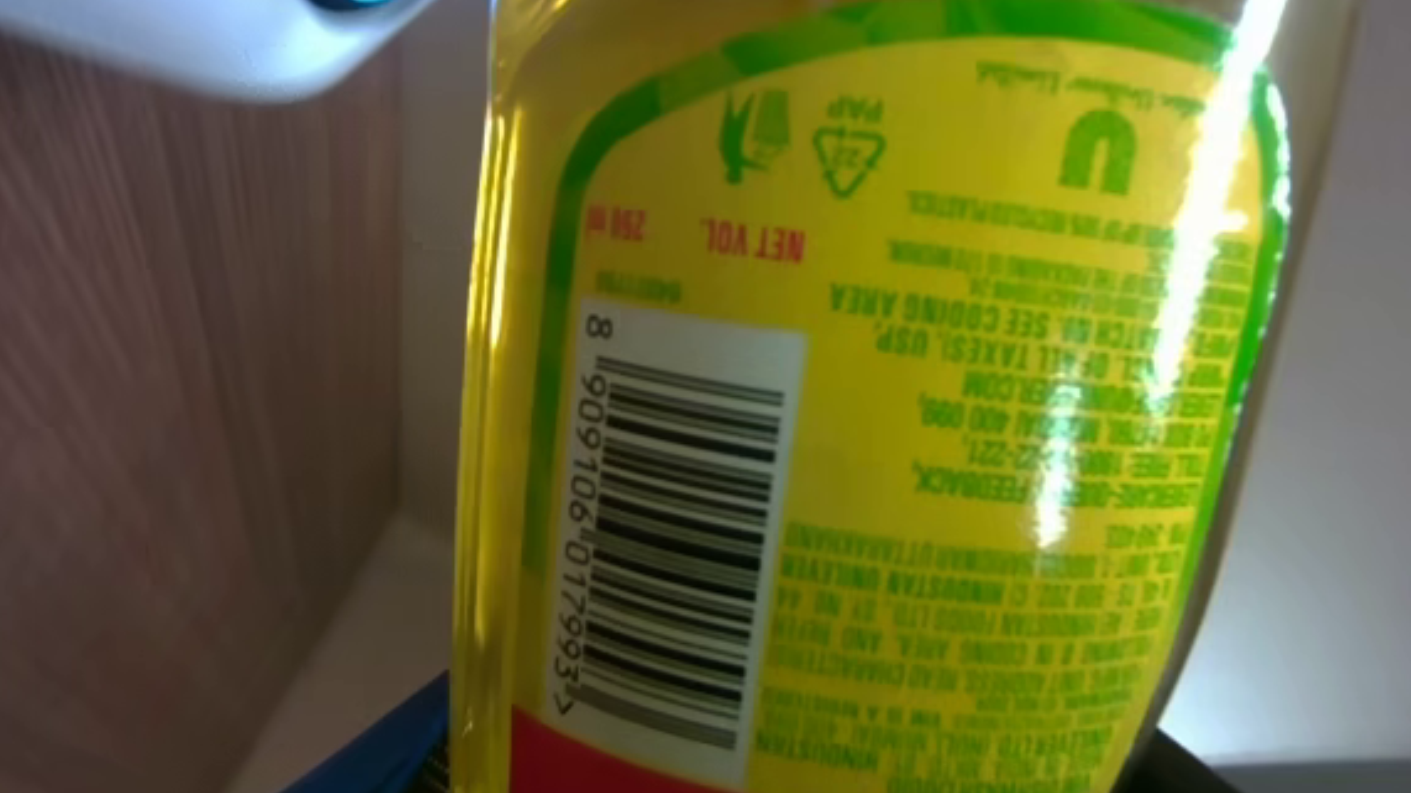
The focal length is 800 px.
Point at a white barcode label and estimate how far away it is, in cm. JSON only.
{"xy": [688, 381], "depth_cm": 5.4}
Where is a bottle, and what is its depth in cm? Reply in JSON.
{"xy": [895, 186], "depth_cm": 5.1}
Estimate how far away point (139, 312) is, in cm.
22.7
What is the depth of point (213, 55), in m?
0.12
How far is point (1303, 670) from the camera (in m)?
0.49
